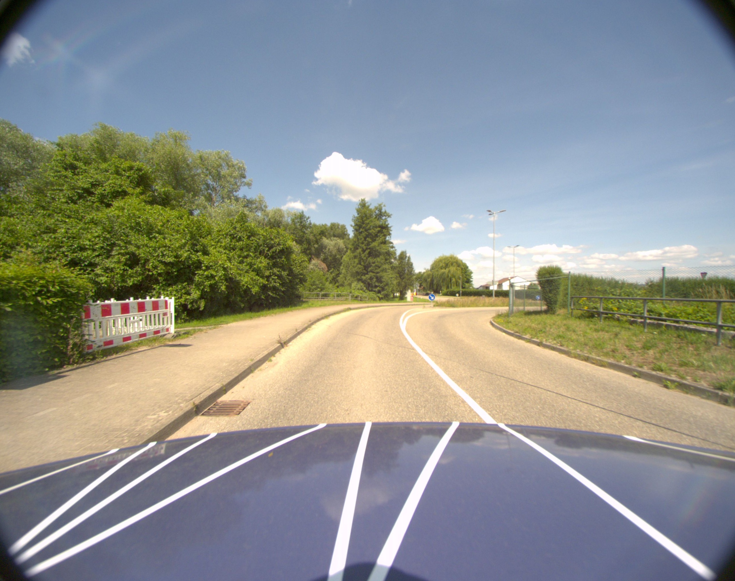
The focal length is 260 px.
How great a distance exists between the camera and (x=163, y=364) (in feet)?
17.1

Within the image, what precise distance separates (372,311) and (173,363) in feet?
49.6

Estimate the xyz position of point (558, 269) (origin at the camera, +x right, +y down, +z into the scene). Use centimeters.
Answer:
(946, -120, 1290)

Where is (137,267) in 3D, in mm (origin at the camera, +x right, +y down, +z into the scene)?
(-9221, -1006, 10259)

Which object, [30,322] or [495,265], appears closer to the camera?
[30,322]

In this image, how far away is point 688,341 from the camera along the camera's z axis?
619cm

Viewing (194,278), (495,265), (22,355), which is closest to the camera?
(22,355)

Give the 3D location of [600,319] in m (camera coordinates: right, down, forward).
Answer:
(8.55, 0.98, 9.55)

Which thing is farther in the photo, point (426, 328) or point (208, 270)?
point (208, 270)

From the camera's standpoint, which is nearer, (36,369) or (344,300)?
(36,369)

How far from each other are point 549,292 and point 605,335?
5.75 metres

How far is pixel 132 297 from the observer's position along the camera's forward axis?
10.3 metres

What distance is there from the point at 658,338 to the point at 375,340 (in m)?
7.37

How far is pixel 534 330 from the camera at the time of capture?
374 inches

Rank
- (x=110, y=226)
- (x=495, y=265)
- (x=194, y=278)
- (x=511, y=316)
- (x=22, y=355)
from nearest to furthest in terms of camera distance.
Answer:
(x=22, y=355), (x=110, y=226), (x=194, y=278), (x=511, y=316), (x=495, y=265)

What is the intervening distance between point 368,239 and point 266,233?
70.4 feet

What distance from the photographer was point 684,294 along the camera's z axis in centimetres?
1899

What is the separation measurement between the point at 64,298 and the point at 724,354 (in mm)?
12391

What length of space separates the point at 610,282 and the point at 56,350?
90.5ft

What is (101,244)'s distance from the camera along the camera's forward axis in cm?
944

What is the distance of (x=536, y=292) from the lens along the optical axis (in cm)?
5250

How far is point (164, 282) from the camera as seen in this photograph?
10.7m

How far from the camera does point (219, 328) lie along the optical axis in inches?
393
